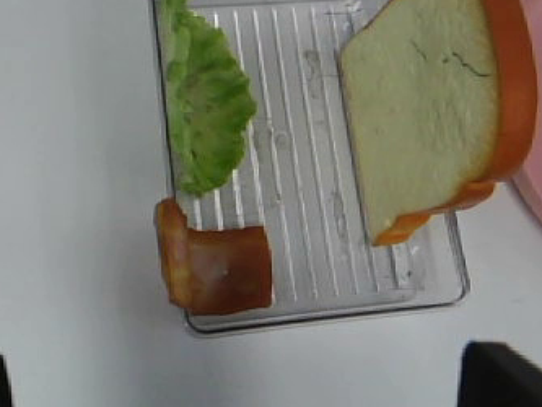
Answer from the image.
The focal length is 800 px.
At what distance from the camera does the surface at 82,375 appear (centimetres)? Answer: about 37.9 cm
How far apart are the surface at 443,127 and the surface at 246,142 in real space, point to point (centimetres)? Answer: about 11.8 cm
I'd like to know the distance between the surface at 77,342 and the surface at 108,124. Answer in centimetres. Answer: about 11.2 cm
